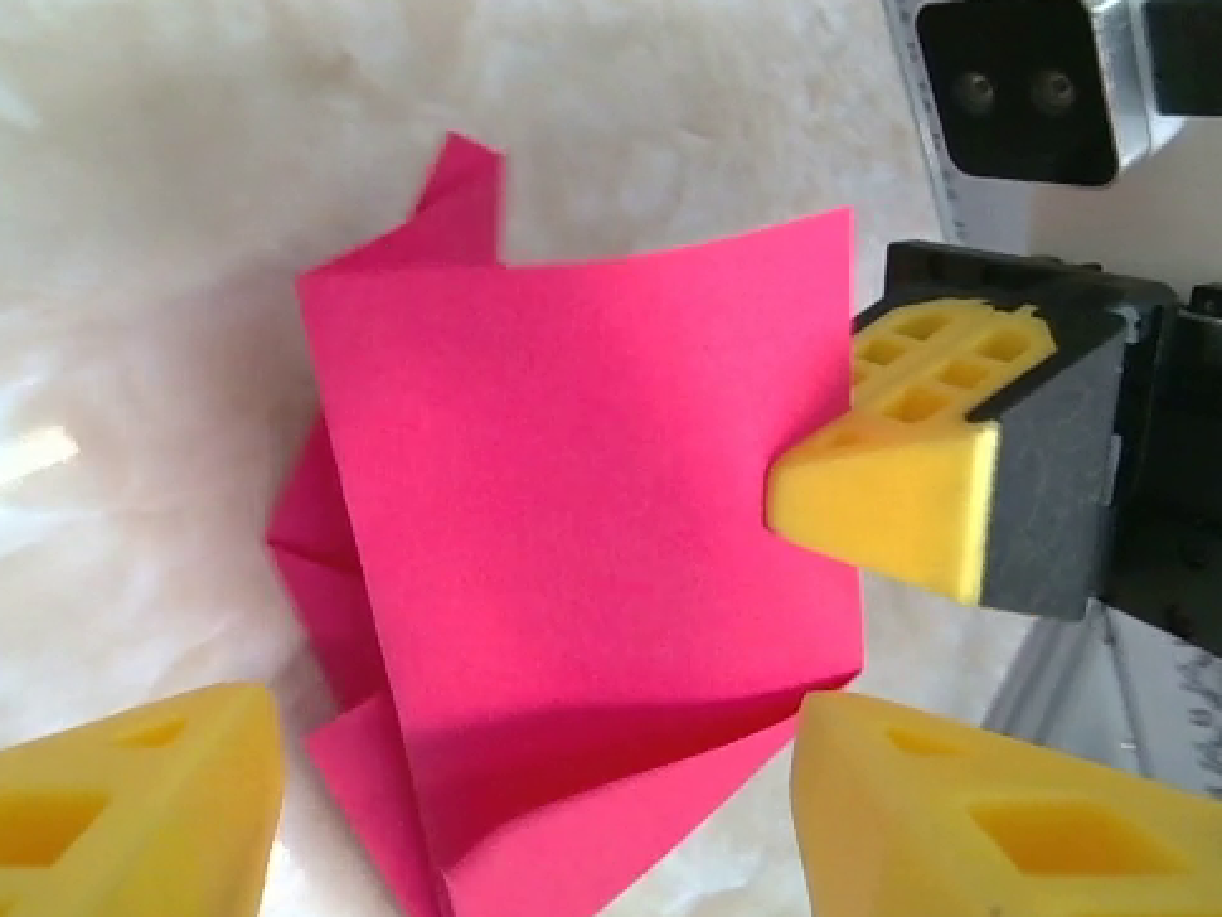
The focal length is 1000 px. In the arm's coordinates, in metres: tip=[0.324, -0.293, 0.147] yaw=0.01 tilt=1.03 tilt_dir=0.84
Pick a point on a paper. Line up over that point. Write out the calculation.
Paper: pixel (565, 628)
Going straight down, the gripper lands at: (3, 670)
Offset right in the image ≈ 0.065 m
Offset up in the image ≈ 0.008 m
Image right, in the arm's axes = (cos(yaw), sin(yaw)) = (cos(0.01), sin(0.01)) = (1.000, 0.010)
Image up, in the arm's axes = (-sin(yaw), cos(yaw)) = (-0.010, 1.000)
Move = offset right × image right + offset up × image up = 0.065 × (1.000, 0.010) + 0.008 × (-0.010, 1.000) = (0.065, 0.009) m
Target = tip + move = (0.324, -0.293) + (0.065, 0.009) = (0.389, -0.284) m
Length of the move = √(0.065² + 0.009²) = 0.066 m
Lined up already (within 0.02 m)? 0.066 ≥ 0.02, so no
